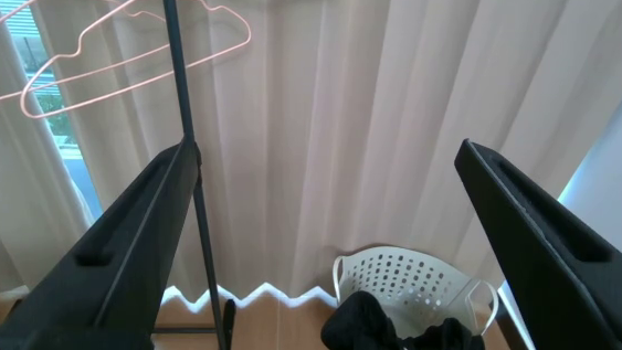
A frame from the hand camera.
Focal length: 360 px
How far away from the viewer does the surface at <75, 137> sit?
[A] 84 cm [B] 148 cm
A
How far away from the viewer does the surface at <196, 326> sit?
[A] 127 cm [B] 259 cm
A
How far away from the viewer does the surface at <21, 218> sit?
[A] 228 cm [B] 22 cm [C] 105 cm [D] 48 cm
C
How far away from the viewer does the surface at <228, 245> sit?
[A] 116 cm [B] 251 cm
A
How far away from the viewer does the surface at <610, 195> sit?
[A] 92 cm [B] 50 cm [C] 319 cm [D] 172 cm
A
How far away from the viewer does the surface at <183, 247> sit?
[A] 237 cm [B] 115 cm
B
